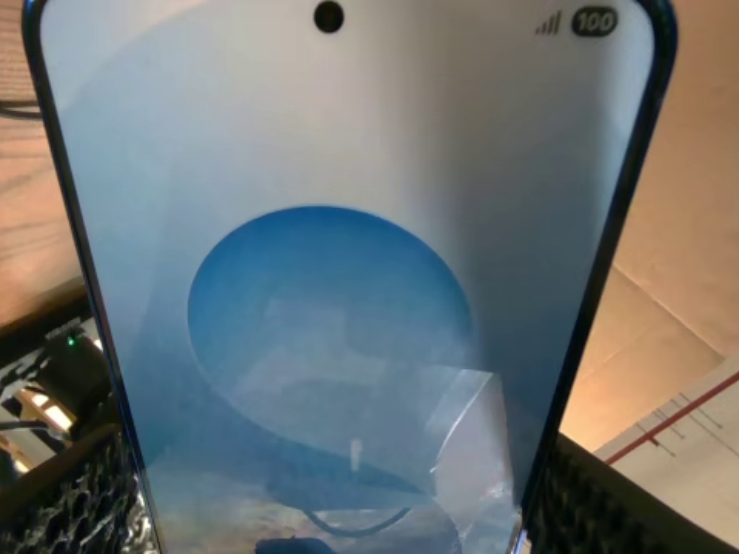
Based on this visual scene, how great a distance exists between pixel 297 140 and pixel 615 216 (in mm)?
45

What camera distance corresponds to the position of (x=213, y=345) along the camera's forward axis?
0.083m

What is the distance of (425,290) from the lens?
78 mm

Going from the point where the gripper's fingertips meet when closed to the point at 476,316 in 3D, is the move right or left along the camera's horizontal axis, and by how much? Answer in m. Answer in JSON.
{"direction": "right", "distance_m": 0.024}

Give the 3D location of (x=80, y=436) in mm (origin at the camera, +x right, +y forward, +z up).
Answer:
(-274, 454, -152)

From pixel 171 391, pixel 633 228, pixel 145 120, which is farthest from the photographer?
pixel 633 228

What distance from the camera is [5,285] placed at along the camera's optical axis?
1.216ft

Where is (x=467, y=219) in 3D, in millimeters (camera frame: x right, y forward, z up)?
(14, 72, 8)

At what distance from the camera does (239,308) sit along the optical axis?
0.264ft

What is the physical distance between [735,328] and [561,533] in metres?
0.955

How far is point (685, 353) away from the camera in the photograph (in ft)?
2.903

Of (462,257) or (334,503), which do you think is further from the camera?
(334,503)

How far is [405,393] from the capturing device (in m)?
0.088

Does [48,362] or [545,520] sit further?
[48,362]

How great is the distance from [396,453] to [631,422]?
3.278 ft

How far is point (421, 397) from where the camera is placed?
0.288ft

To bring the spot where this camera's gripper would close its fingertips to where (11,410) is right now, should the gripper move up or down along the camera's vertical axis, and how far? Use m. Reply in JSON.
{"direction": "down", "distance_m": 0.095}

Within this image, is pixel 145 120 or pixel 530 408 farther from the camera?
pixel 530 408

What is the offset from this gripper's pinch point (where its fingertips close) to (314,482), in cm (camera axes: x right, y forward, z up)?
(-0.3, 0.2, -0.6)

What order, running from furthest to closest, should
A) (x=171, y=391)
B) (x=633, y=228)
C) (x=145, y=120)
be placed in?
(x=633, y=228) > (x=171, y=391) > (x=145, y=120)

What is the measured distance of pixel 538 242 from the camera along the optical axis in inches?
2.88

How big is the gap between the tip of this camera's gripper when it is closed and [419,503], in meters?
0.021

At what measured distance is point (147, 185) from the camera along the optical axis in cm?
7.0

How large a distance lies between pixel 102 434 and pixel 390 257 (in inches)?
2.28

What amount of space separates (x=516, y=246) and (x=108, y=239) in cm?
6.1

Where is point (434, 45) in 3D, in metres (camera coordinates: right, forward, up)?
(0.008, 0.062, 0.028)
